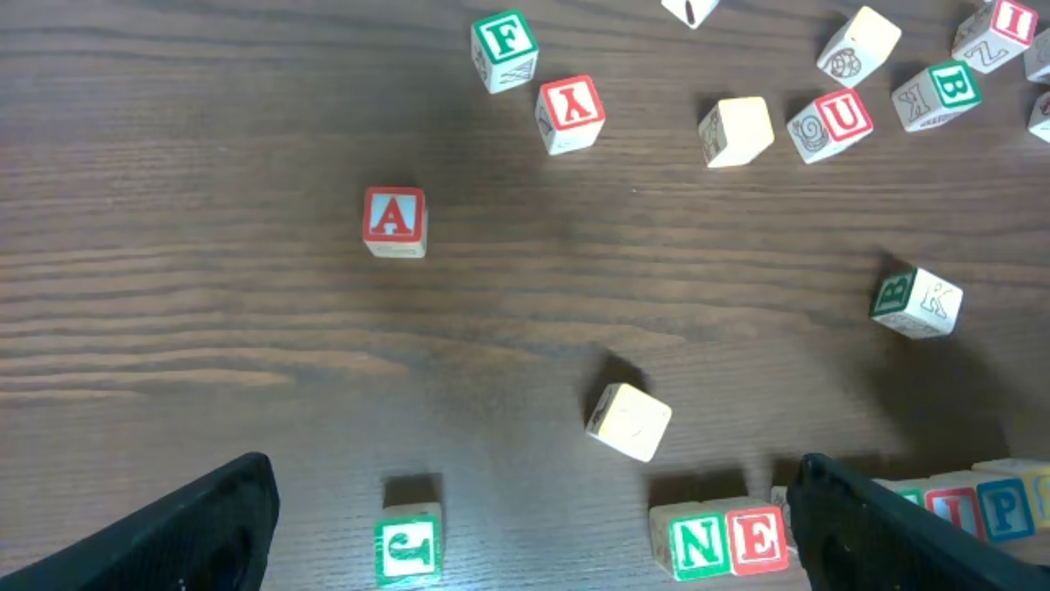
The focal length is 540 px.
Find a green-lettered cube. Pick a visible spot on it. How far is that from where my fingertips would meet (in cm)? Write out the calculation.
Where the fingertips would meet: pixel (523, 484), depth ≈ 9.5 cm
Green-lettered cube: pixel (916, 304), depth ≈ 30.1 cm
Forward = object depth - fingertip depth = 30.1 - 9.5 = 20.6 cm
Right of the fingertips ≈ 22.2 cm
Down from the fingertips ≈ -2.9 cm
Distance = √(forward² + right² + down²) = √(20.6² + 22.2² + (-2.9)²) = 30.4 cm
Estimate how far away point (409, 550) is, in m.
0.25
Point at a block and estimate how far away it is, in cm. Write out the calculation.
Pixel: (629, 421)
Edge pixels: (598, 404), (662, 436)
Apparent size = √((662 - 598)² + (436 - 404)²) = 72 px
True size ≈ 3.6 cm
Depth = focal length × true size / apparent size = 540 × 3.6 / 72 = 27.0 cm
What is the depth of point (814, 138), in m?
0.33
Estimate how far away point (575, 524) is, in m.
0.29
